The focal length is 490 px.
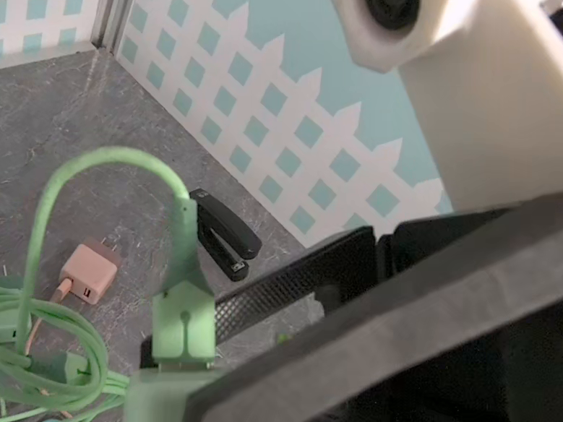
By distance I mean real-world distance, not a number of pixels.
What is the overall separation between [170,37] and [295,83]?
0.656 feet

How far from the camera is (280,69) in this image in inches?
24.62

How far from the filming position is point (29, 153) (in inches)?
18.98

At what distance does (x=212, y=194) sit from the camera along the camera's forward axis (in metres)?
0.60

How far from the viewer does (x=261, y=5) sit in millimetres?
612

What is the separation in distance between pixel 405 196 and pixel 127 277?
332 millimetres

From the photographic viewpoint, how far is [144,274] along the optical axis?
1.524ft

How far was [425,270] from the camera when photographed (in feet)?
0.27

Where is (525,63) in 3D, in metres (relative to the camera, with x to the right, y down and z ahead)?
(0.045, -0.026, 0.106)

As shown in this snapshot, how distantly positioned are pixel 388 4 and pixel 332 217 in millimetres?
552

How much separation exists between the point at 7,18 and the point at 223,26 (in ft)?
0.88

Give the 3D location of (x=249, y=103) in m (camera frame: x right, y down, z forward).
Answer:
(-0.047, -0.132, 0.659)

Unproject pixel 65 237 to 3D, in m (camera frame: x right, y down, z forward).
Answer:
(-0.210, 0.023, 0.441)

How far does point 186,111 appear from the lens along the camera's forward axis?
0.71 m

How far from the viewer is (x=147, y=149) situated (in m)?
0.59

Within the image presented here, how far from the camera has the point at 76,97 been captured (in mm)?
581
